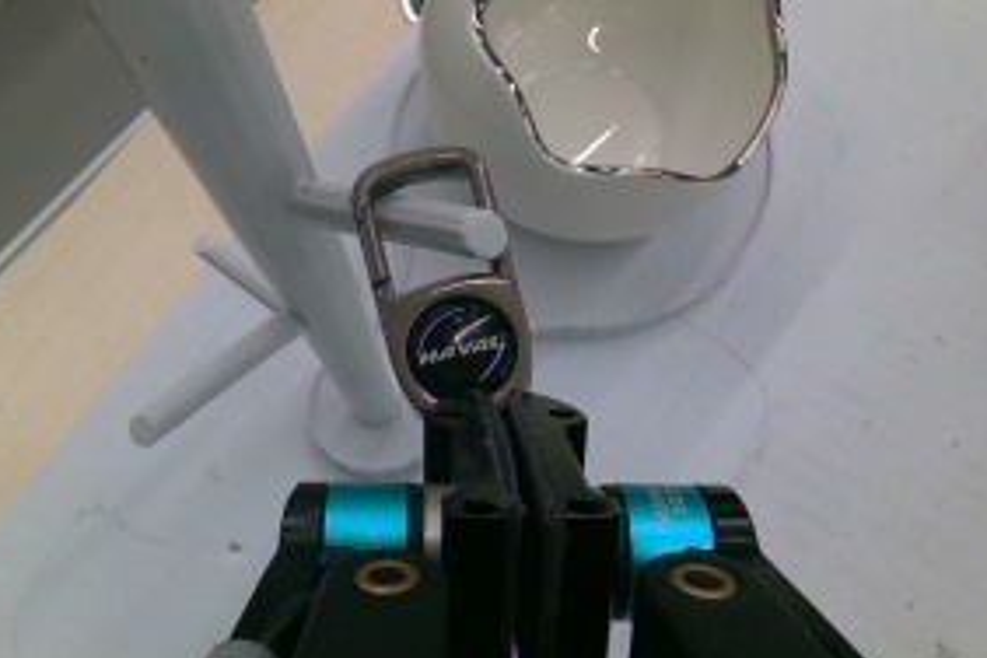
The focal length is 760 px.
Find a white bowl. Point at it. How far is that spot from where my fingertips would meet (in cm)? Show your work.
Where the fingertips would meet: at (488, 470), depth ≈ 11.4 cm
White bowl: at (607, 96), depth ≈ 32.9 cm
Ahead = object depth − fingertip depth = 32.9 − 11.4 = 21.5 cm
Right of the fingertips ≈ 7.0 cm
Down from the fingertips ≈ -14.8 cm
Total distance = √(ahead² + right² + down²) = √(21.5² + 7.0² + (-14.8)²) = 27.0 cm
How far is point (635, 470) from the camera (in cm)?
31.4
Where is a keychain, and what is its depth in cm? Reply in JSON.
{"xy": [453, 369], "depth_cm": 14.4}
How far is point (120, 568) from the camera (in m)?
0.316
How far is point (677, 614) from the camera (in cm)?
6.8
